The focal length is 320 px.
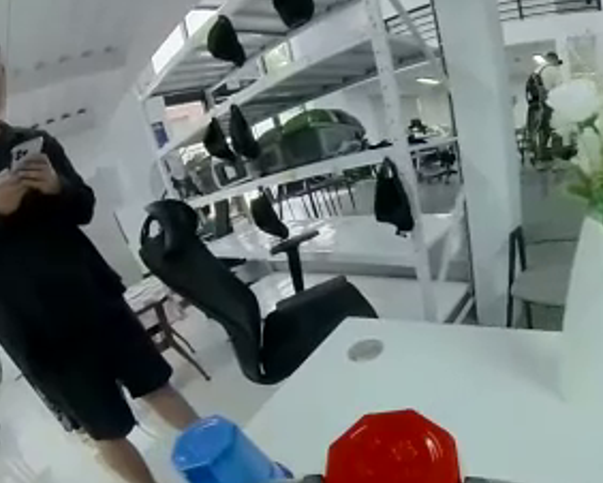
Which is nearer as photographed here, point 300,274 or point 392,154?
point 392,154

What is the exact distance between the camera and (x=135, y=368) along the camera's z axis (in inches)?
40.26

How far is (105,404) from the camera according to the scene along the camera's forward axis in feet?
2.944

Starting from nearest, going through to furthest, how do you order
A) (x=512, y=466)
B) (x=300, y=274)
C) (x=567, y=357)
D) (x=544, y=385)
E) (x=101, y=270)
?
(x=512, y=466)
(x=567, y=357)
(x=544, y=385)
(x=101, y=270)
(x=300, y=274)

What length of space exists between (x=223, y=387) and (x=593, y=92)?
2.073 m

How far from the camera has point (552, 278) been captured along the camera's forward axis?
1.024m

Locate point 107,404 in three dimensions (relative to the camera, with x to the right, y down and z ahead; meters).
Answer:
(-0.631, 0.461, 0.902)

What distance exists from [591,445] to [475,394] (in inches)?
5.63

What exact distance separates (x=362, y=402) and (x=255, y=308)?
1.100m

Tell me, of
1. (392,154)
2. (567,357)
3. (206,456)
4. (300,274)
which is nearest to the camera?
(206,456)

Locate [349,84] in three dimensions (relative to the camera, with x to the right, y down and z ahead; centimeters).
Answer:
(23.3, -89.0, 180.7)

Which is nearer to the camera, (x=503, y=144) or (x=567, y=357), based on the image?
(x=567, y=357)

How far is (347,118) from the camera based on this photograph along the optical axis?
1595 millimetres

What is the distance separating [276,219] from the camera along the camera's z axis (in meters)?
1.697

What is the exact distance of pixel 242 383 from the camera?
184.8 centimetres

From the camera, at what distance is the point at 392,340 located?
472 millimetres

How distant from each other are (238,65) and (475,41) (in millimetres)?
1033

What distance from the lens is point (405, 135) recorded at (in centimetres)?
108.4

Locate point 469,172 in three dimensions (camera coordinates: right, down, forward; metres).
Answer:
(0.742, -0.350, 1.365)

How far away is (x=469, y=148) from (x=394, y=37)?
568 millimetres

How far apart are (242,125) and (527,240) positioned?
1.408 meters

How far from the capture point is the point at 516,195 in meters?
1.343

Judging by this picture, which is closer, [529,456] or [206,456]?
[206,456]
